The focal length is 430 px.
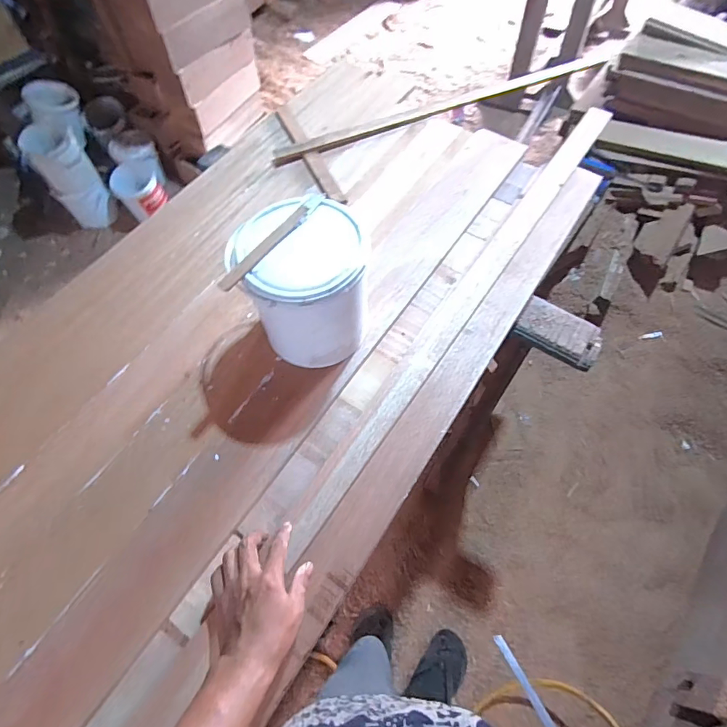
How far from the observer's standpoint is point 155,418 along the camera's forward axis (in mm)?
677

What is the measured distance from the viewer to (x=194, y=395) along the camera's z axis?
696mm

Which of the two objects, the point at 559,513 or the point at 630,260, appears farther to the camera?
the point at 630,260

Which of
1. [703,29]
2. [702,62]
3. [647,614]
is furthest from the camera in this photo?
[703,29]

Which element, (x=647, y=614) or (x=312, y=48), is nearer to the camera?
(x=647, y=614)

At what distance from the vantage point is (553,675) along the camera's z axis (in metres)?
1.128

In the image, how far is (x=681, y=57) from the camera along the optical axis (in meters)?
1.437

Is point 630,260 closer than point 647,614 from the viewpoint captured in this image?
No

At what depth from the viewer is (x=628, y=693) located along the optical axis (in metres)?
1.089

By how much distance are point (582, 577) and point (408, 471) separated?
986mm

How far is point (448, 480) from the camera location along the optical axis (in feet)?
4.538

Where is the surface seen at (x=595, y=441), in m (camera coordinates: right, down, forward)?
(0.764, 0.257, 1.427)

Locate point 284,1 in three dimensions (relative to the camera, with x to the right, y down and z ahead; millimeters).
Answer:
(-405, -1862, 2229)

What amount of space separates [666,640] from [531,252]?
1114 mm

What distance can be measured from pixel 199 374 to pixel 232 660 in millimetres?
413

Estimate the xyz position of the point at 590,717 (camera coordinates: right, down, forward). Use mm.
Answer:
(559, 869, 1063)

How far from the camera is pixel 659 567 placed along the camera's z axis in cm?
125.7

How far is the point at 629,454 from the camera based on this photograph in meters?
1.400

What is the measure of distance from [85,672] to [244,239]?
22.46 inches

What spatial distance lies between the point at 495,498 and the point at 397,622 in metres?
0.465

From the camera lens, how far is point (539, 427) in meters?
1.460

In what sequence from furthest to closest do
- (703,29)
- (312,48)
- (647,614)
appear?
1. (312,48)
2. (703,29)
3. (647,614)

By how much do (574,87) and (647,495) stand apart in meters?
2.065
